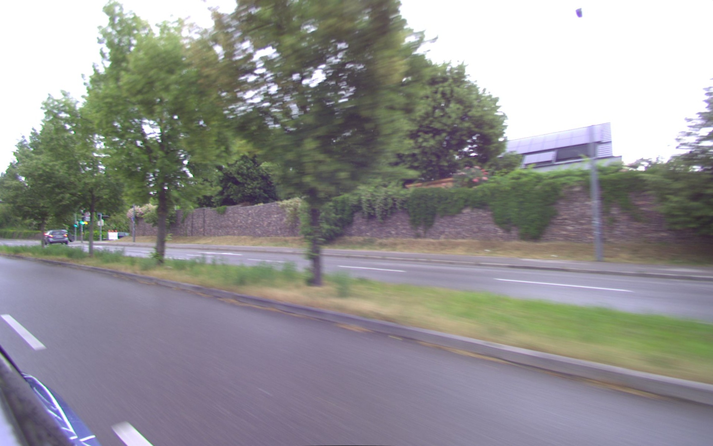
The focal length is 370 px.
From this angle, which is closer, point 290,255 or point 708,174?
point 708,174

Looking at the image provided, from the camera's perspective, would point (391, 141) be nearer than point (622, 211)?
Yes

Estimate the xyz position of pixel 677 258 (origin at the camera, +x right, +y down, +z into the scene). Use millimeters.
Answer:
(12225, 1333, 13878)

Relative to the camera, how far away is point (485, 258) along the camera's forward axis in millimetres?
16311

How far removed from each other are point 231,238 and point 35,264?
17.6 meters

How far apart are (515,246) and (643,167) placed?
6356 mm

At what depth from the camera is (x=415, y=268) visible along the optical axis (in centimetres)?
1336

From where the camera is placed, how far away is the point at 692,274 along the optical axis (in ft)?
33.2

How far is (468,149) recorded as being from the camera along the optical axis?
23.2 meters

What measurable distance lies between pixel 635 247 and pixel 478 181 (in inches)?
317

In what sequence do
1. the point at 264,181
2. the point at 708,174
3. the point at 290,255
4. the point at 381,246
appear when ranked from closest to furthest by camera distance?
the point at 708,174, the point at 290,255, the point at 381,246, the point at 264,181

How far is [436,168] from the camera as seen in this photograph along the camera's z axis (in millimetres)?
22831

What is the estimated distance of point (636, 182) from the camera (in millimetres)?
15726

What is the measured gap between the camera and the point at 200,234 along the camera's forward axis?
1501 inches

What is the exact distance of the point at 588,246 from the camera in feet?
54.3

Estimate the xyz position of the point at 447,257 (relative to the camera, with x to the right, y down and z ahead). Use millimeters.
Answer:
(4455, 1595, 17149)

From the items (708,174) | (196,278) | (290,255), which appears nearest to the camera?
(196,278)

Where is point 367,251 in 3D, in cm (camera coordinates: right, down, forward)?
(95, 173, 2211)

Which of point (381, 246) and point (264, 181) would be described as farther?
point (264, 181)

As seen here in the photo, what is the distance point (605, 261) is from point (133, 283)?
16535 millimetres

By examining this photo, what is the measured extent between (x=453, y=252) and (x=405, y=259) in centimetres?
430

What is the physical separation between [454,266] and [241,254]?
14295mm

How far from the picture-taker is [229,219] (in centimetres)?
3551
